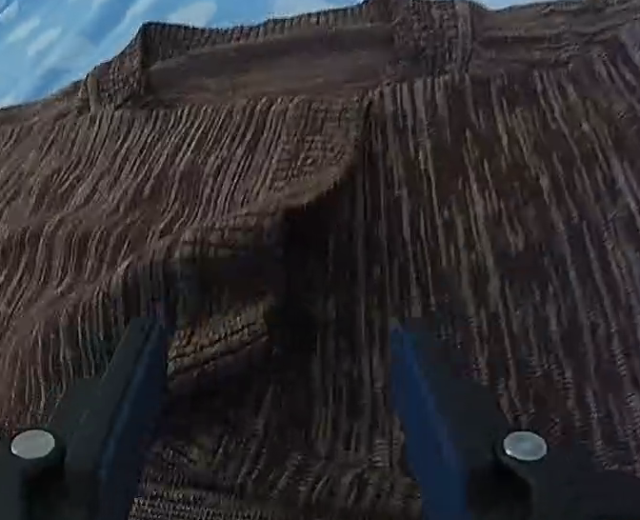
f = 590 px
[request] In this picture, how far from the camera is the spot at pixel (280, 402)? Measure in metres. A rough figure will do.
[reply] Approximately 0.15 metres
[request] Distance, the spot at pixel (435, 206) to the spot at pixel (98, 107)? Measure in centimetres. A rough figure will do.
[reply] Approximately 17 centimetres
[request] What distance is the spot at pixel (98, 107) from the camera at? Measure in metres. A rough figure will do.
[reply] Approximately 0.26 metres
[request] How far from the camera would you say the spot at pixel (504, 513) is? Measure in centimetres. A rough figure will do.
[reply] Approximately 7 centimetres
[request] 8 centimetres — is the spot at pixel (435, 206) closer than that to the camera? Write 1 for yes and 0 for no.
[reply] 0
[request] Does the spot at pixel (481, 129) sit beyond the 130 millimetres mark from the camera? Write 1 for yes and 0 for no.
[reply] 1
